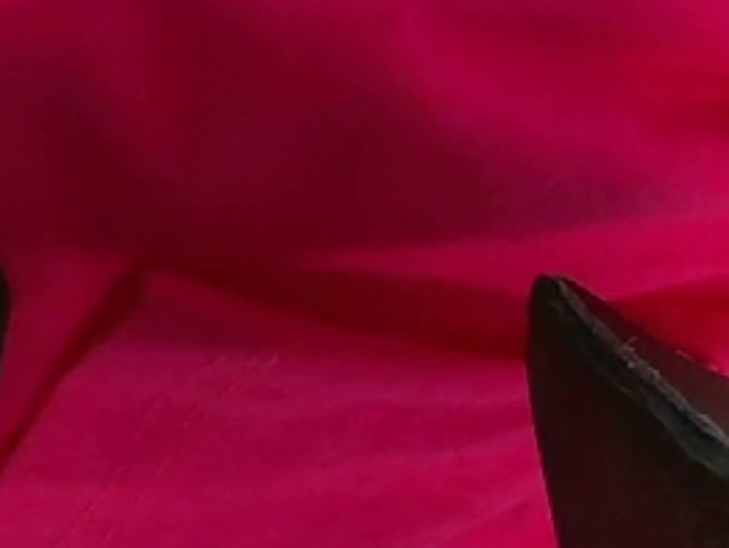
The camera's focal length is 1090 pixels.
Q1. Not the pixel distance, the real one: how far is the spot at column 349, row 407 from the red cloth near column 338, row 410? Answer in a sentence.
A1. The spot at column 349, row 407 and the red cloth near column 338, row 410 are 2 millimeters apart.

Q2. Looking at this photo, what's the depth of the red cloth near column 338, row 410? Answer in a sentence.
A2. Seen from the camera, the red cloth near column 338, row 410 lies at a depth of 182 millimeters.

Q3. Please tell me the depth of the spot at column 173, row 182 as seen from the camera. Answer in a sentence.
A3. The range from the camera to the spot at column 173, row 182 is 145 millimeters.

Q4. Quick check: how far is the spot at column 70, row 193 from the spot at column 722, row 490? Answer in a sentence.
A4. The straight-line distance between the spot at column 70, row 193 and the spot at column 722, row 490 is 92 millimeters.

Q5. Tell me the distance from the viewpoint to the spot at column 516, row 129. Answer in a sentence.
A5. The spot at column 516, row 129 lies at roughly 156 millimeters from the camera.

